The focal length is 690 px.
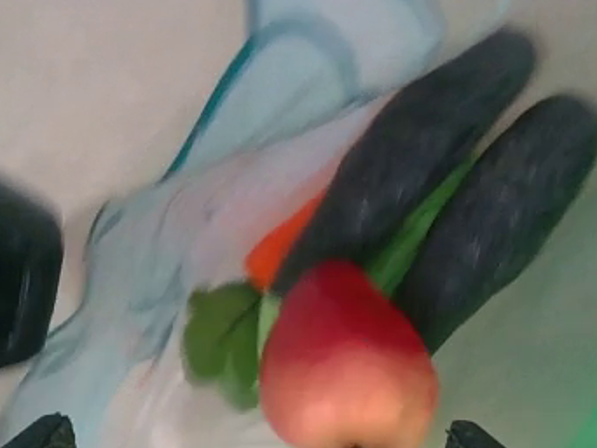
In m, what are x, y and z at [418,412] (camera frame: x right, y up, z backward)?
(0.036, -0.058, -0.213)

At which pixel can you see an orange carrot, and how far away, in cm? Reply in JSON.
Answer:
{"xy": [283, 248], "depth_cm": 32.1}

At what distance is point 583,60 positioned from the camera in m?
0.32

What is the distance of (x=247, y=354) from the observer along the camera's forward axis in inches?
12.63

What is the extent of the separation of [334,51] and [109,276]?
0.16 m

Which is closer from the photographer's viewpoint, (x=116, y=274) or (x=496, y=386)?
(x=496, y=386)

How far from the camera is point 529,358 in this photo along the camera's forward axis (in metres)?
0.30

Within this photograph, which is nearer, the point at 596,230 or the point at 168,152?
the point at 596,230

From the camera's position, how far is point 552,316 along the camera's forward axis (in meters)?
0.30

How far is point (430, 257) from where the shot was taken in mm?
273

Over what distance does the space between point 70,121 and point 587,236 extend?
266 millimetres

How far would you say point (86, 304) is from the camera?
355mm

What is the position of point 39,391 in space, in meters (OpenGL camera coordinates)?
(-0.138, -0.089, -0.355)

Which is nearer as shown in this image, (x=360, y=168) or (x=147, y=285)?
(x=360, y=168)

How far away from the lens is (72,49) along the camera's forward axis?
0.38 meters

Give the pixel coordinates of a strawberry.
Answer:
(348, 366)

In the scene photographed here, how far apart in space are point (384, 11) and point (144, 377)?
0.22 metres

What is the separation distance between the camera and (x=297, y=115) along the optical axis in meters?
0.34

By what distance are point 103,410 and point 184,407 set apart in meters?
0.04
